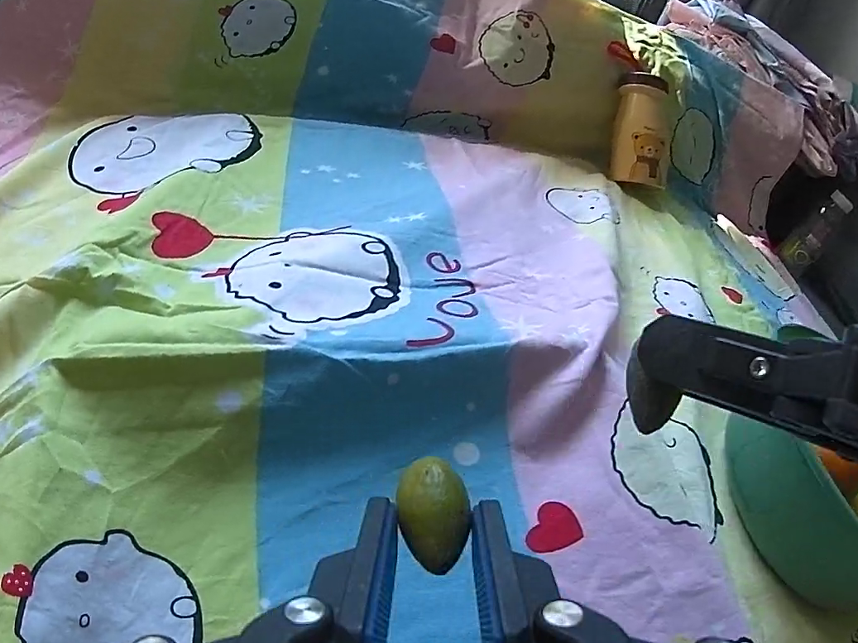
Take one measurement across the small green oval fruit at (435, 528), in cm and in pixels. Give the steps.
True size ≈ 2.9 cm
Edge pixels: (425, 457), (442, 575)
Size in the image = √((442 - 425)² + (575 - 457)²) = 119 px
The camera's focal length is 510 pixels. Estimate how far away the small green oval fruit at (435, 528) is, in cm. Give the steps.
Distance from the camera = focal length × true size / size in the image = 510 × 2.9 / 119 = 12.4 cm
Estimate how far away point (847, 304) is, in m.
0.599
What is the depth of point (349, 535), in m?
0.197
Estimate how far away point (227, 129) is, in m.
0.353
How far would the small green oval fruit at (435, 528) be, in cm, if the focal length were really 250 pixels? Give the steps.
Distance from the camera = focal length × true size / size in the image = 250 × 2.9 / 119 = 6.1 cm
